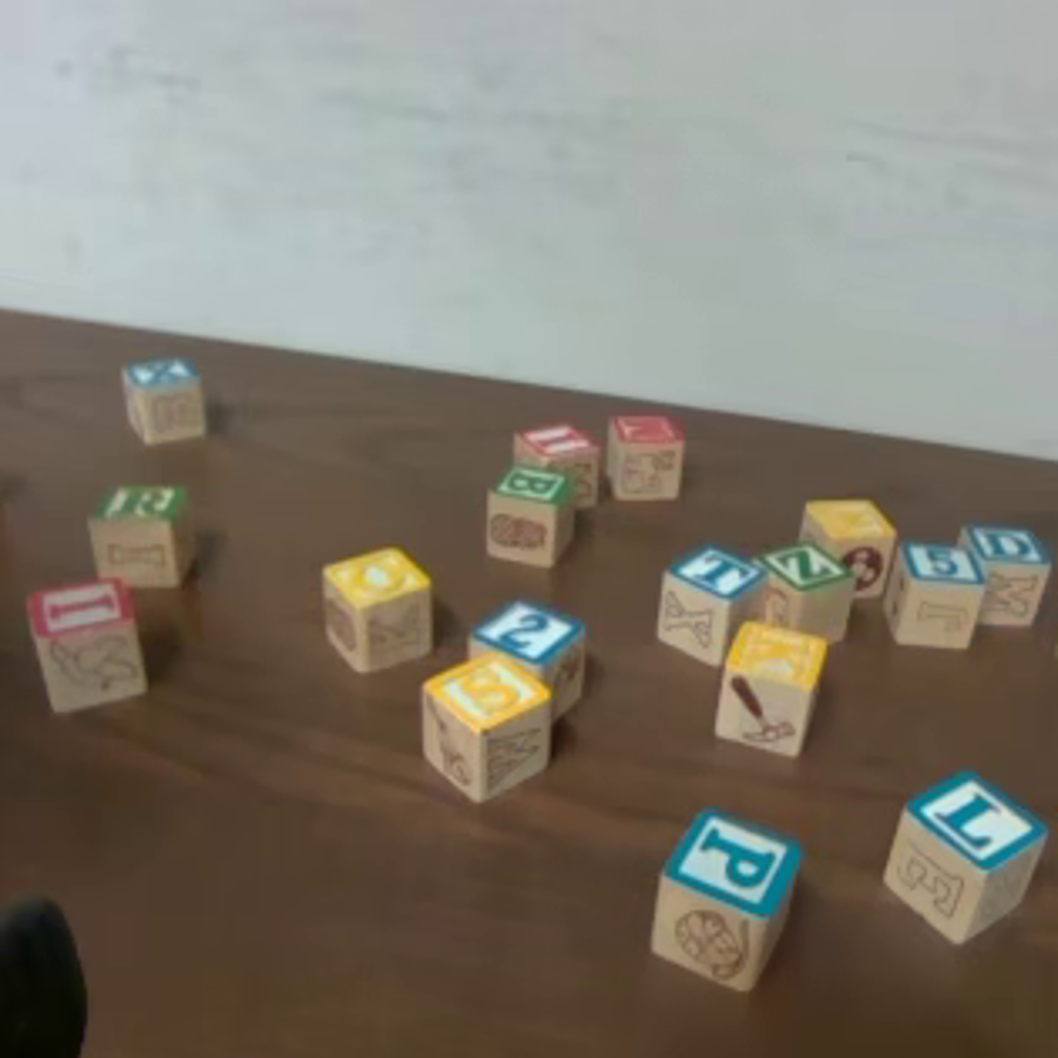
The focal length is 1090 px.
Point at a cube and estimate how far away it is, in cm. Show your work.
Pixel: (723, 895)
Edge pixels: (694, 970), (752, 827)
Span in pixels = √((752 - 694)² + (970 - 827)²) = 154 px
Actual span ≈ 4.1 cm
Depth = focal length × actual span / span in pixels = 1090 × 4.1 / 154 = 29.0 cm
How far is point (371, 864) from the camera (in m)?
0.32
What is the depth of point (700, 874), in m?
0.28
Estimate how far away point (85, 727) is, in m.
0.36
